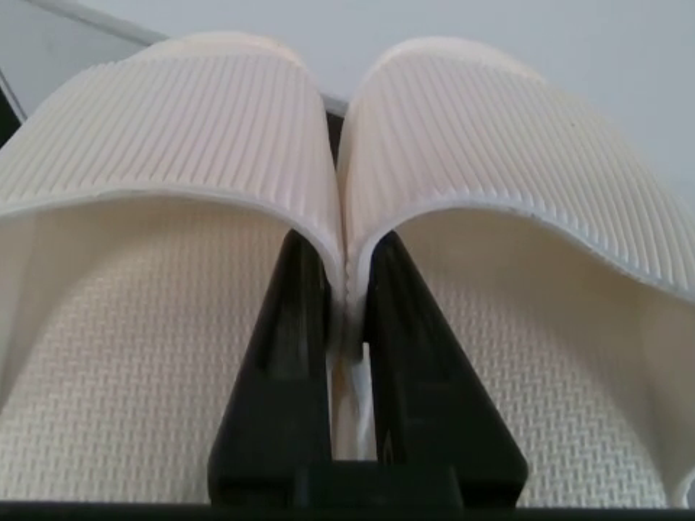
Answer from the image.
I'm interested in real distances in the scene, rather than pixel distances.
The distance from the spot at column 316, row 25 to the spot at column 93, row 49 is 7 in.
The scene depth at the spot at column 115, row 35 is 13 in.
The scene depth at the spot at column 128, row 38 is 13 in.
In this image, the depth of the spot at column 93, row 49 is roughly 13 in.
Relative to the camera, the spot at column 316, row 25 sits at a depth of 14 in.
